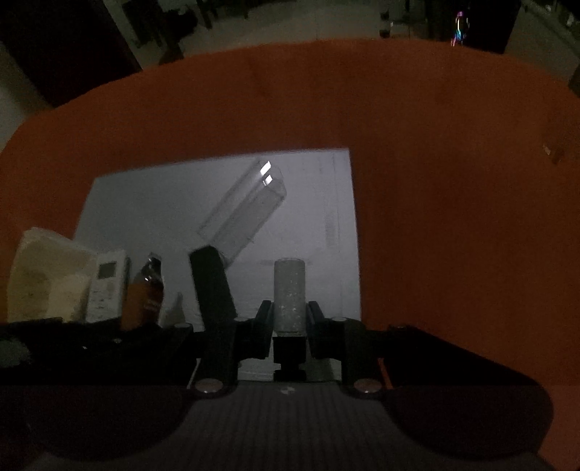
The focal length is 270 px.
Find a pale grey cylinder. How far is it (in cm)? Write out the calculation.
Position in the image: (294, 313)
Edges: (274, 297), (305, 297)
Apparent size = 305 - 274 = 31 px
Physical size ~ 1.5 cm
Depth = focal length * physical size / apparent size = 270 * 1.5 / 31 = 13.1 cm
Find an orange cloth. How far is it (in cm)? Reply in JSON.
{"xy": [468, 221], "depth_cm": 24.6}
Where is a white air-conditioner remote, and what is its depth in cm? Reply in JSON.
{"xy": [109, 278], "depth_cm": 23.0}
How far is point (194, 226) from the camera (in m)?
0.252
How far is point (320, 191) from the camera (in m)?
0.247
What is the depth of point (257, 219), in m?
0.242
